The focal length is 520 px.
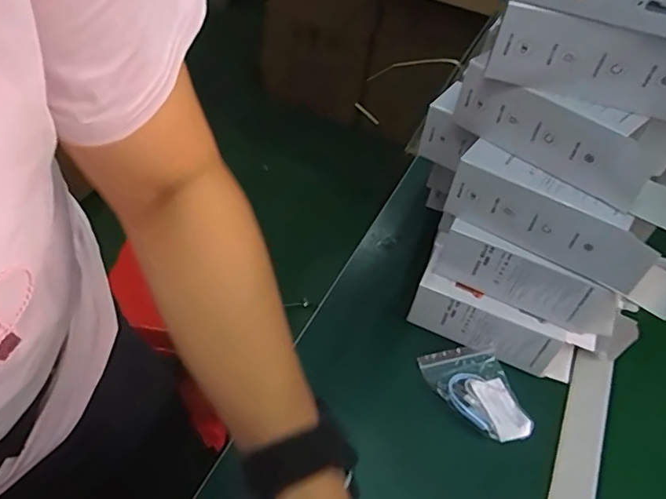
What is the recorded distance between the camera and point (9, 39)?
0.160 metres

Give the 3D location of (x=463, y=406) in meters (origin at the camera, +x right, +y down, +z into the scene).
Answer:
(0.140, 0.170, 0.573)

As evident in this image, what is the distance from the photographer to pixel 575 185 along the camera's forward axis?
0.516 meters

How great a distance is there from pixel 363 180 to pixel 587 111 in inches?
59.78

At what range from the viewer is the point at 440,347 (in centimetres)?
62.7

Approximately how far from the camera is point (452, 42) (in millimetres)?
1650

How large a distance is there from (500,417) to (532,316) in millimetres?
115

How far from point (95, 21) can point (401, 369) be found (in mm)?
507

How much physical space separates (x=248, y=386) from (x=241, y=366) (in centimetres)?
1.2

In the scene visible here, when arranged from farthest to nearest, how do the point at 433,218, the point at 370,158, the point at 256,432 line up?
1. the point at 370,158
2. the point at 433,218
3. the point at 256,432

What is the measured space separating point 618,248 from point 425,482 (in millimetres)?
306

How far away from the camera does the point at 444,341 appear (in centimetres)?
63.4

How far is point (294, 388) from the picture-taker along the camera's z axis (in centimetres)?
30.2

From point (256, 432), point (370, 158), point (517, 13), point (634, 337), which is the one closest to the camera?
point (256, 432)

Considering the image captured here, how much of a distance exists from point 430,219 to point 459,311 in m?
0.259

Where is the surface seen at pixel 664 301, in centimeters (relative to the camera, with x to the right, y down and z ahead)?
(31.0, 4.9, 51.3)

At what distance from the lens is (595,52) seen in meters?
0.465

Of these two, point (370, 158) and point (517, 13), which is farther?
point (370, 158)

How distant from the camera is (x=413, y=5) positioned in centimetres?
167.7

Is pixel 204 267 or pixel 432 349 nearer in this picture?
pixel 204 267

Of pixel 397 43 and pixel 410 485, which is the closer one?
pixel 410 485

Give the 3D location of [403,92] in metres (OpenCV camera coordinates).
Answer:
(0.235, -0.529, 1.783)

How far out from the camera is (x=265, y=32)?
6.568 ft
